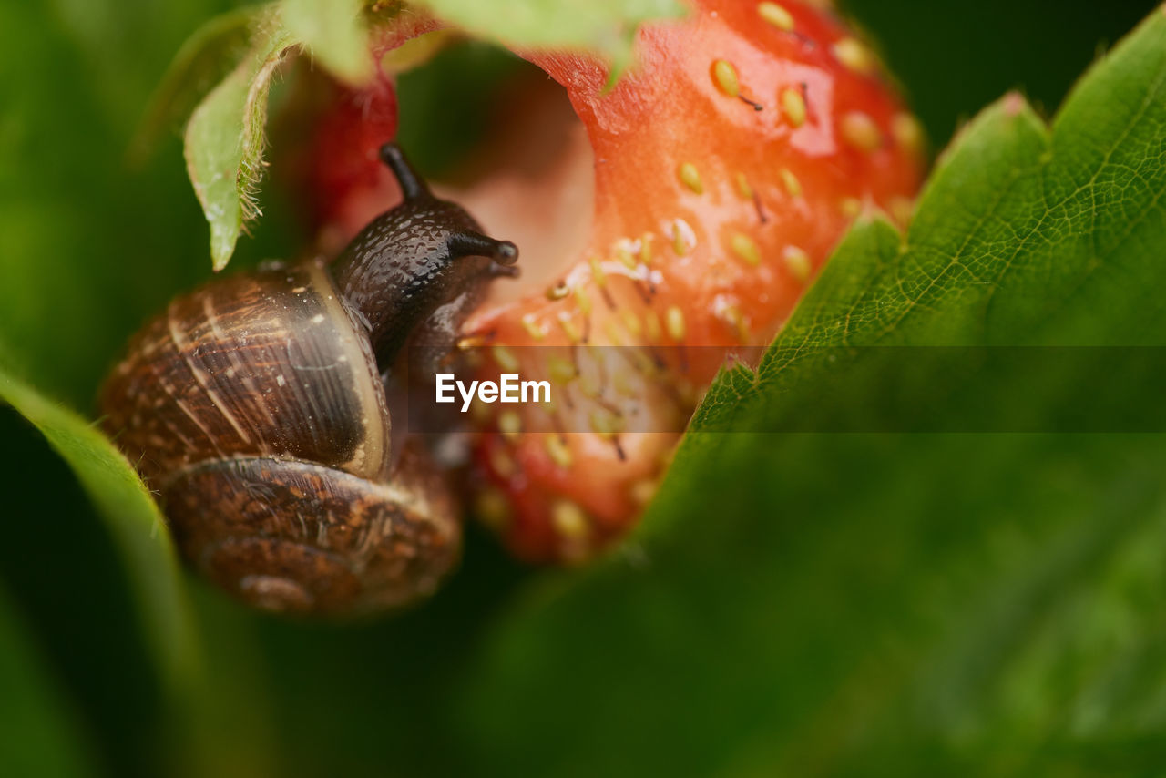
depth from camera for the green leaf located at (234, 144)
(in centimeters) Tell me briefly. Answer: Estimated at 7.4 cm.
distance from camera to the spot at pixel (614, 116), in centimeters? Tell me briefly. Answer: Estimated at 8.2 cm.
what depth is the spot at pixel (1110, 134) at
(in centimeters) Tell me briefly. Answer: Close to 7.9 cm.
